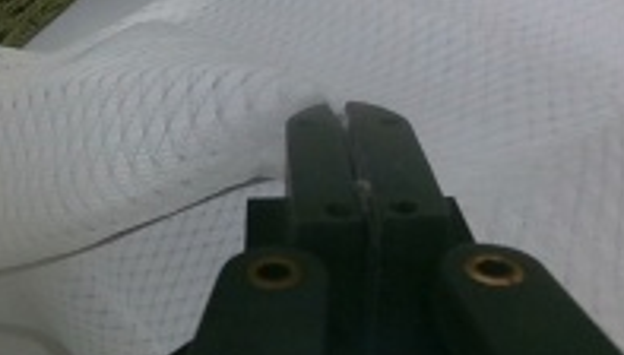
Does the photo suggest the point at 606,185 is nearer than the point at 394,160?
No

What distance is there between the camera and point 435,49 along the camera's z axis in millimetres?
304

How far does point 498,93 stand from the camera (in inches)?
11.40

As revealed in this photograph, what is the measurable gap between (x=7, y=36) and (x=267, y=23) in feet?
0.454

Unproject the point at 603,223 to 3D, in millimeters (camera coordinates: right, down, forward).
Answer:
(108, 17, 263)

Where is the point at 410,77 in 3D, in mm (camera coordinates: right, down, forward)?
(43, -44, 301)

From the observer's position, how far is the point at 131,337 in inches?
10.75

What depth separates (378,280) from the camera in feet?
0.270

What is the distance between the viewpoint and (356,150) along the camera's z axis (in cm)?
10.3

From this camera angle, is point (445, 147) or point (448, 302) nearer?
point (448, 302)

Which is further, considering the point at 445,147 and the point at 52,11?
the point at 52,11

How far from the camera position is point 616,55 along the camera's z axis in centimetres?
28.5

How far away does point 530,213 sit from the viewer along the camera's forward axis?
26.9 cm

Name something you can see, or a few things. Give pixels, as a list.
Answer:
- mesh (134, 134)

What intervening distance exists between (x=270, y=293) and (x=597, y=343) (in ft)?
0.100

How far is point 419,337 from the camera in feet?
0.272

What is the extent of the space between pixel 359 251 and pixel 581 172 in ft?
0.695

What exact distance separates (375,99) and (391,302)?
0.225 meters
